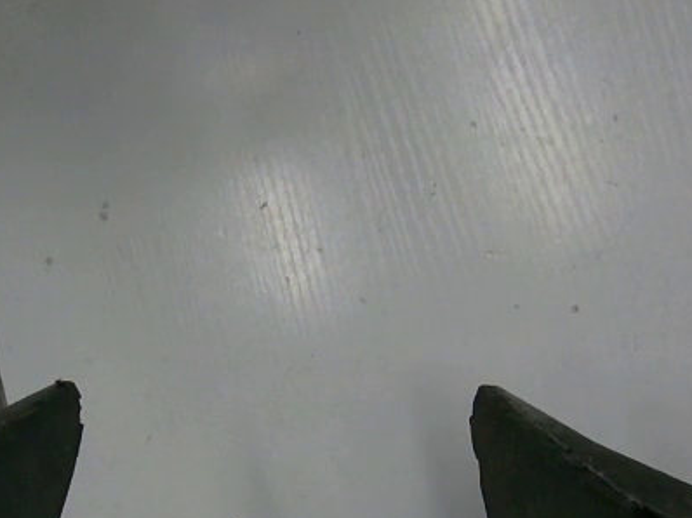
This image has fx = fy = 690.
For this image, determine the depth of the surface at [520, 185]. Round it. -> 29 cm
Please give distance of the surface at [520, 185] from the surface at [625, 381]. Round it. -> 9 cm
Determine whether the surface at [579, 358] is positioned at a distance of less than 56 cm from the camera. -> yes
